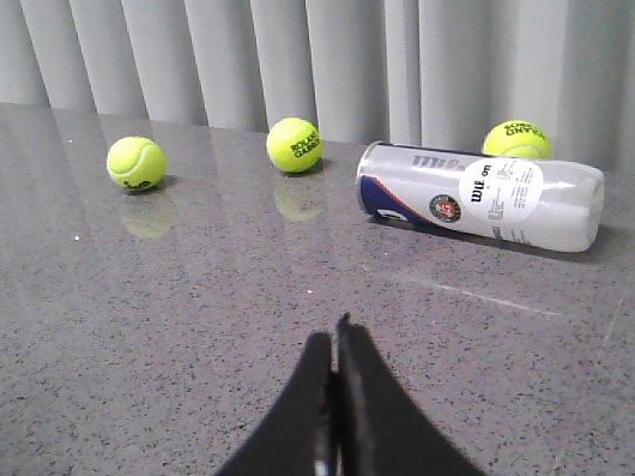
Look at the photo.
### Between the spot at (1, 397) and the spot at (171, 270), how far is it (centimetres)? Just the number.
17.5

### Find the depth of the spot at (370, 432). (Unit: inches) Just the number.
3.1

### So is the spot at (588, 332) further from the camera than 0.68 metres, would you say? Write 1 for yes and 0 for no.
0

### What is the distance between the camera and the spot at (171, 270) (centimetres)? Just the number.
54.7

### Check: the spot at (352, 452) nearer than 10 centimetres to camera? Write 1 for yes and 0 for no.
1

